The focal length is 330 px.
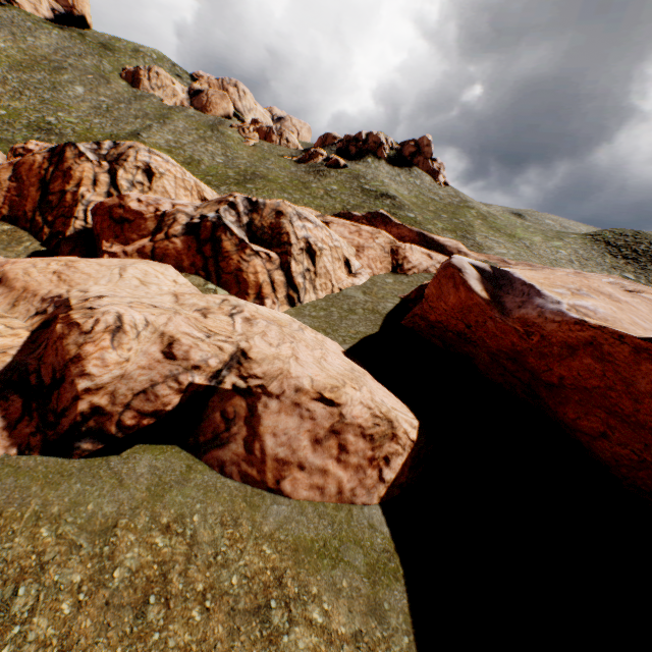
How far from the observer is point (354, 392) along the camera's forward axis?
12.7 m

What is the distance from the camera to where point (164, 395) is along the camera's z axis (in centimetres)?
1127

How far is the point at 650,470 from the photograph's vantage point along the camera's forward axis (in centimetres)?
1163

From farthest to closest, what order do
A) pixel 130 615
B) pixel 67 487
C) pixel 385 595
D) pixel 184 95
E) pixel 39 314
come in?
pixel 184 95
pixel 39 314
pixel 67 487
pixel 385 595
pixel 130 615

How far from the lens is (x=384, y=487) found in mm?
11336

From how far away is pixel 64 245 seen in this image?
22812mm

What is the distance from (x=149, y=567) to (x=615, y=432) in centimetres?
1622

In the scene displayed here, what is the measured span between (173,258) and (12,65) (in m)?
72.1

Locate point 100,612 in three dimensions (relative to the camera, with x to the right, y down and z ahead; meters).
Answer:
(-5.37, 6.82, 7.75)

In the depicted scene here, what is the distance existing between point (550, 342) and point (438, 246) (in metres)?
23.8

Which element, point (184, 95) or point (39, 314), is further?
point (184, 95)

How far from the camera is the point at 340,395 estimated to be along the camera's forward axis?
40.7ft

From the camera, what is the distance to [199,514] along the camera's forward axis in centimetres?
1002

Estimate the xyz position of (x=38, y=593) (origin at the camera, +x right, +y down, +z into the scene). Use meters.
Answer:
(-6.90, 6.42, 7.82)

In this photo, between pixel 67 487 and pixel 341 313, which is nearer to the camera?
pixel 67 487

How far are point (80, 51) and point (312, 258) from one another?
305 ft

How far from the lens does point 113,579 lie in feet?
27.3

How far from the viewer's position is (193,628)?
782 cm

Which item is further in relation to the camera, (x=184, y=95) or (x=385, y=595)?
(x=184, y=95)

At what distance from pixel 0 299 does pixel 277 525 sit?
16.6 metres

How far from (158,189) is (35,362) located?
2165cm

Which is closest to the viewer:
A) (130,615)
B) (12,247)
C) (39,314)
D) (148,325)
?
(130,615)

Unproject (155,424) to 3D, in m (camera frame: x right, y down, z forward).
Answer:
(-6.15, 3.54, 11.74)
